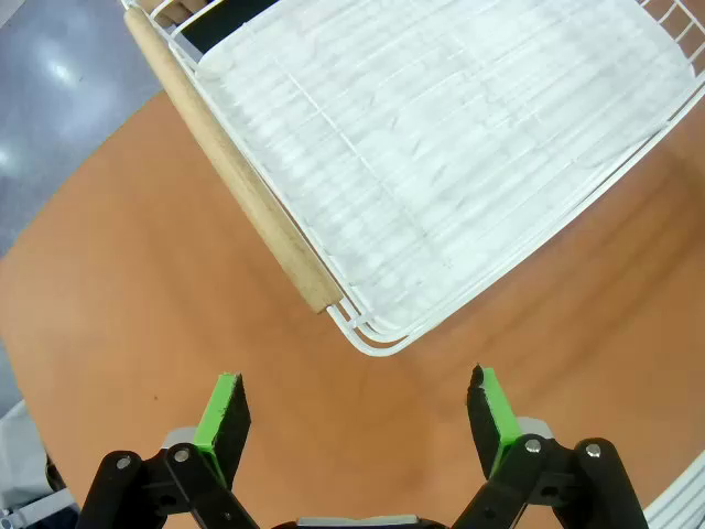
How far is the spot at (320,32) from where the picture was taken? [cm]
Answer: approximately 32.8 centimeters
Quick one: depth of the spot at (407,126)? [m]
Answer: approximately 0.308 meters
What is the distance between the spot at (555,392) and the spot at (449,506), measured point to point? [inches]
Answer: approximately 4.8 inches
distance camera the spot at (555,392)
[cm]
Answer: approximately 27.2 centimeters
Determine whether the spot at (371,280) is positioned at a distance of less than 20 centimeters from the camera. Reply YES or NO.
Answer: NO
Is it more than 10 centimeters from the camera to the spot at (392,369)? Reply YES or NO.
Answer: YES
